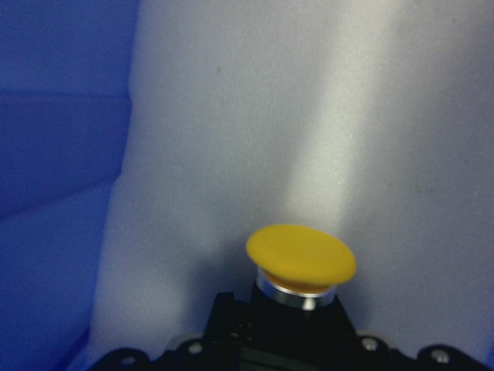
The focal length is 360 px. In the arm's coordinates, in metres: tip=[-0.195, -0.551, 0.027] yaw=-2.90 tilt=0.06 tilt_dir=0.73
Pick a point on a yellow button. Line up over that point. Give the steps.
Yellow button: at (301, 258)
Where the gripper would land: (274, 314)
Error right in the picture ≈ 0.010 m
Error up in the picture ≈ 0.035 m
Picture right, in the arm's axes = (cos(yaw), sin(yaw)) = (cos(-2.90), sin(-2.90)) = (-0.971, -0.239)
Picture up, in the arm's axes = (-sin(yaw), cos(yaw)) = (0.239, -0.971)
Move = error right × picture right + error up × picture up = 0.010 × (-0.971, -0.239) + 0.035 × (0.239, -0.971) = (-0.001, -0.036) m
New position = tip + move = (-0.195, -0.551) + (-0.001, -0.036) = (-0.196, -0.587) m
Distance to move = √((-0.001)² + (-0.036)²) = 0.036 m
Lined up before the move (within 0.02 m)? 0.036 ≥ 0.02, so no
